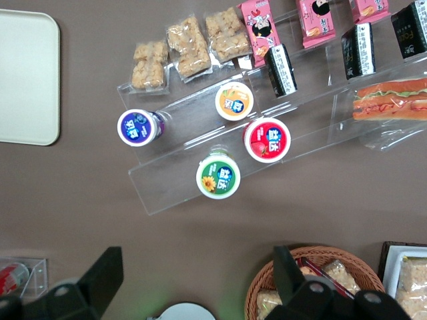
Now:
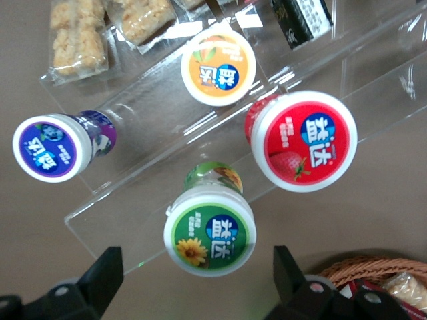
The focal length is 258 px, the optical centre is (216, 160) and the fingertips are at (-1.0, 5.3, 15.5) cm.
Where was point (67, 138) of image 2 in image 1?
[148, 123]
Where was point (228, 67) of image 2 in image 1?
[239, 101]
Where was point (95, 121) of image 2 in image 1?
[157, 118]
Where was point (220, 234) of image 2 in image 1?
[223, 176]
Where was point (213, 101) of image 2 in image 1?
[228, 117]
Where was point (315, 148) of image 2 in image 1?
[272, 142]
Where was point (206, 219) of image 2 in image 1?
[218, 167]
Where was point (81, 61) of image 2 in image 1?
[149, 81]
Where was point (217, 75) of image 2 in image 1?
[233, 104]
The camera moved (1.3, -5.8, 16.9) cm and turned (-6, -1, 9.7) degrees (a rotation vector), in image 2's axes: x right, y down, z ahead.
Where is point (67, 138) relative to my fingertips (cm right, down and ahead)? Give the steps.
Same point in image 1: (148, 123)
Lens distortion: small
Without the rotation = (148, 123) rotated by (6, 1, -9.7) degrees = (144, 107)
Disparity in x = 144 - 67 = 77 px
Pixels from centre = 144 - 216 = -72 px
Depth = (focal length * move right - pixels from centre * move ahead) / disparity = (258 * 1.3 - (-72) * 16.9) / 77 = (335.4 - (-1216.8)) / 77 = 1552.2 / 77 = 20.2 cm
Right of the camera = (x - centre x) * depth / focal length = (67 - 216) * 20.2 / 258 = -11.7 cm
Down from the camera = (y - centre y) * depth / focal length = (138 - 160) * 20.2 / 258 = -1.7 cm
Offset = (right, down, depth) - fingertips = (-11.7, -1.7, 20.2) - (-1.0, 5.3, 15.5) = (-10.7, -7.0, 4.7) cm
Would closing now pinch that exact spot? no
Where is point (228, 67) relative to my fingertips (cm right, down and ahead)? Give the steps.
Same point in image 1: (239, 101)
Lens distortion: small
Without the rotation = (239, 101) rotated by (6, 1, -9.7) degrees = (231, 68)
Disparity in x = 231 - 228 = 3 px, too small to triangulate
Depth by eye: about 18.4 cm
Right of the camera = (x - centre x) * depth / focal length = (228 - 216) * 18.4 / 258 = 0.9 cm
Down from the camera = (y - centre y) * depth / focal length = (67 - 160) * 18.4 / 258 = -6.6 cm
Offset = (right, down, depth) - fingertips = (0.9, -6.6, 18.4) - (-1.0, 5.3, 15.5) = (1.9, -11.9, 2.9) cm
Would closing now pinch that exact spot? no
